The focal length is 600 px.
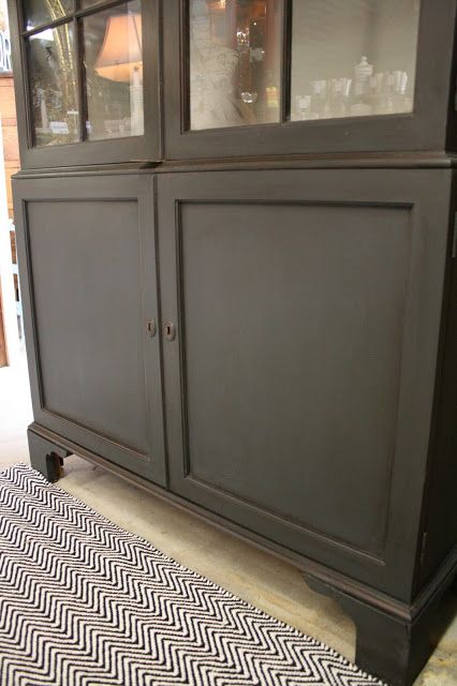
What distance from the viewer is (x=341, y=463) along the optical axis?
1.16m

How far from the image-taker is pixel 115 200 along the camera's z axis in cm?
147

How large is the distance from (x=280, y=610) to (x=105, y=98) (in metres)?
1.31

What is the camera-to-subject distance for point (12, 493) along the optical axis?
6.06 ft

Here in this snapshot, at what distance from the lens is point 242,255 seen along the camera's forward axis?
1.22 metres

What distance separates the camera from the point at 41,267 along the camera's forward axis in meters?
1.76

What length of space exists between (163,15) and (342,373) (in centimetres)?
84

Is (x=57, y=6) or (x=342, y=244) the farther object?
(x=57, y=6)

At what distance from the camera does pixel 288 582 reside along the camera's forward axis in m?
1.45

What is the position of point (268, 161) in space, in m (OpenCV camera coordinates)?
(0.08, -0.34, 1.13)

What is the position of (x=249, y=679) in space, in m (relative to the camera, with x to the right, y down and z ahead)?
(0.04, 0.66, 1.17)

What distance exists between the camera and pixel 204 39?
1256 mm

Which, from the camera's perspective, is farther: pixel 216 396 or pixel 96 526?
pixel 96 526

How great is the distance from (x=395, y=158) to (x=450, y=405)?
45 cm

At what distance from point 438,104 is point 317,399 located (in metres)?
0.56

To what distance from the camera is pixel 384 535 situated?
1118 millimetres

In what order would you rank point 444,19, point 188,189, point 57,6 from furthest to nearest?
point 57,6 → point 188,189 → point 444,19

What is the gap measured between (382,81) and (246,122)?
0.30 meters

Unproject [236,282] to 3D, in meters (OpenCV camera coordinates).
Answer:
(0.02, -0.13, 1.25)

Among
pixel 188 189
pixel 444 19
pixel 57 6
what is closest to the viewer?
pixel 444 19

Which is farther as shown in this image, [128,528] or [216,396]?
[128,528]

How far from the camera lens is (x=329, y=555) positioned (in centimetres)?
121

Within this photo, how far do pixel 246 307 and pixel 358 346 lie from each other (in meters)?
0.27
